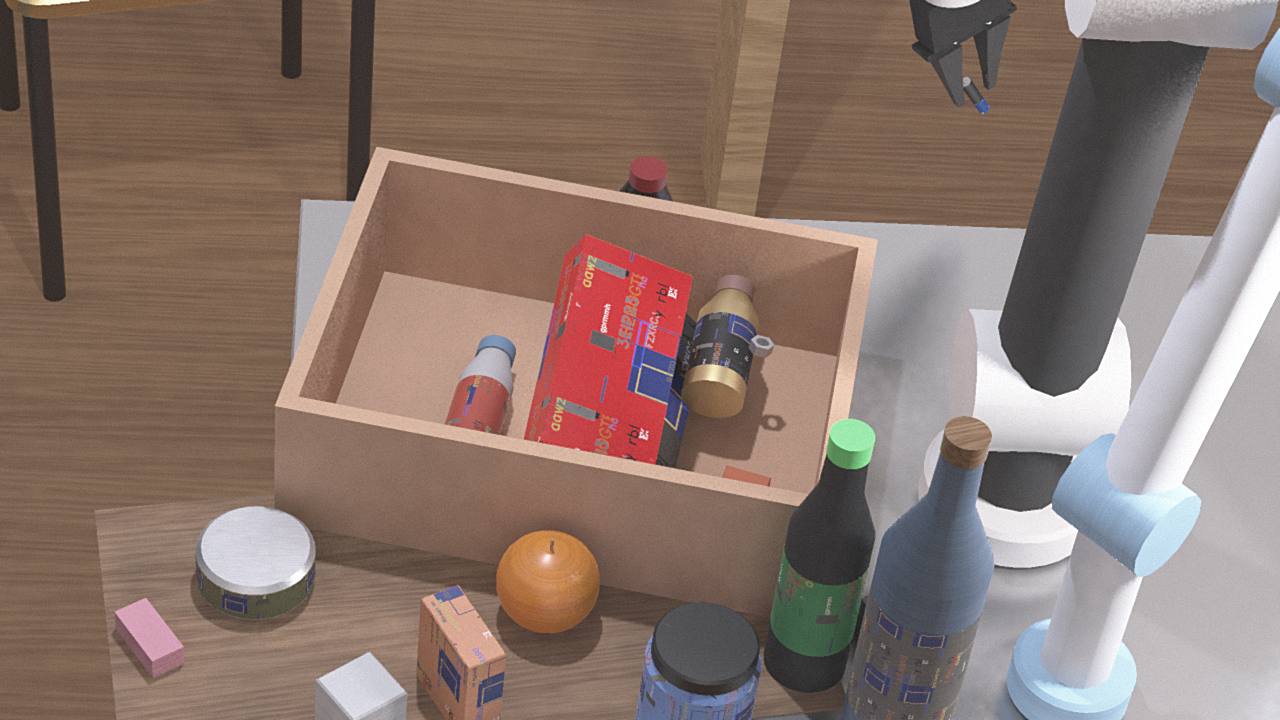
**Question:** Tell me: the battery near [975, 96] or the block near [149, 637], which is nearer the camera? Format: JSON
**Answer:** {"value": "block"}

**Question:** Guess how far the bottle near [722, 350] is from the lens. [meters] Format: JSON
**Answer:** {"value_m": 2.06}

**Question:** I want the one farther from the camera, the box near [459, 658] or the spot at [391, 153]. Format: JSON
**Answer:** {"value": "spot at [391, 153]"}

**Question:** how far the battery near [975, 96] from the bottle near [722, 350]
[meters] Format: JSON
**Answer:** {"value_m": 0.38}

